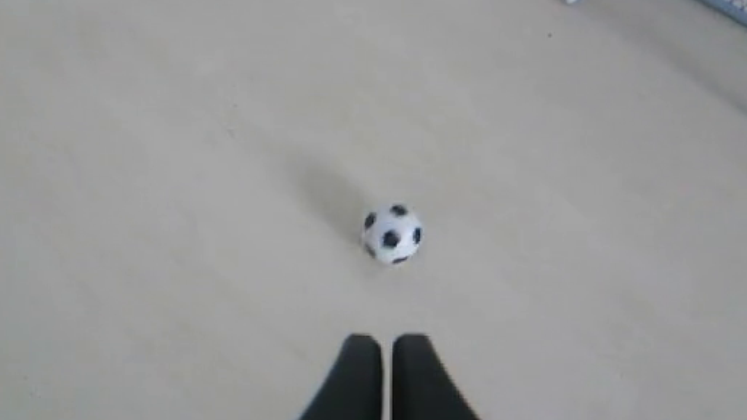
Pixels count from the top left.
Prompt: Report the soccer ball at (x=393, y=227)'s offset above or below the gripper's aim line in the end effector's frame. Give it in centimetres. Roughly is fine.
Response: Down by 10 cm.

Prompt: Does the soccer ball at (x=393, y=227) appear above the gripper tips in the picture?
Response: Yes.

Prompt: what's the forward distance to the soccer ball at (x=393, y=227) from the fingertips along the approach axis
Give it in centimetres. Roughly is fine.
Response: Around 29 cm.

